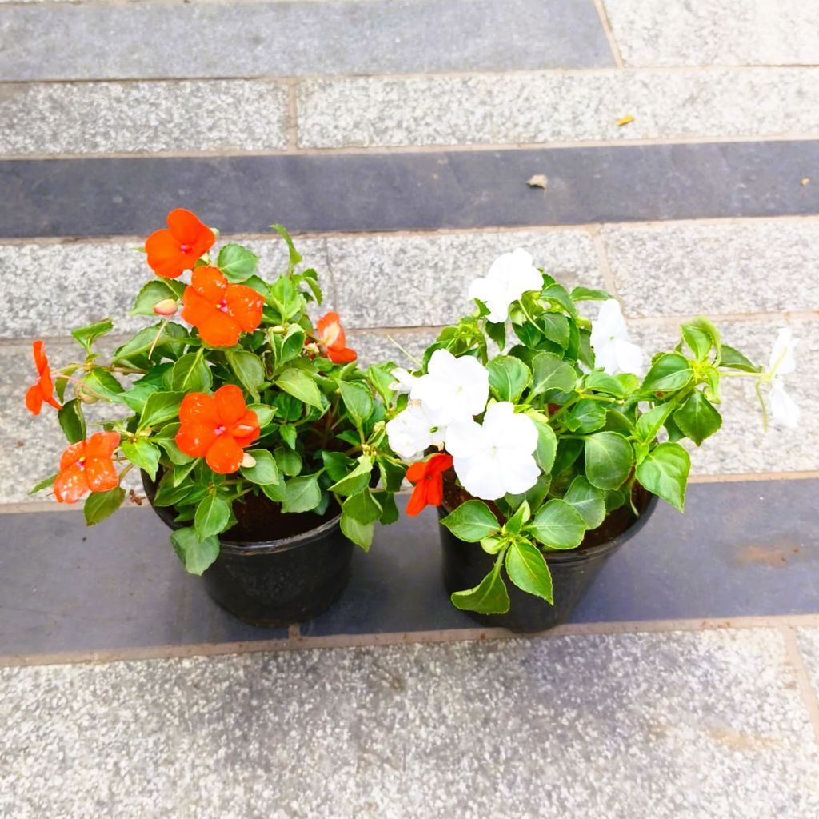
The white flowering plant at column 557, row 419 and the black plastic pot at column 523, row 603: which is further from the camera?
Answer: The black plastic pot.
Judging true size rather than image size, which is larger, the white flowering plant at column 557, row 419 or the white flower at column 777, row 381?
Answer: The white flowering plant.
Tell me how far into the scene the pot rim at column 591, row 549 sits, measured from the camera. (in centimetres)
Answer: 86.6 cm.
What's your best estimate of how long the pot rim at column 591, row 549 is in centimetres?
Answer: 13.5 cm.
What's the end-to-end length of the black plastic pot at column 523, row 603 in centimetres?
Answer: 15.6 cm.
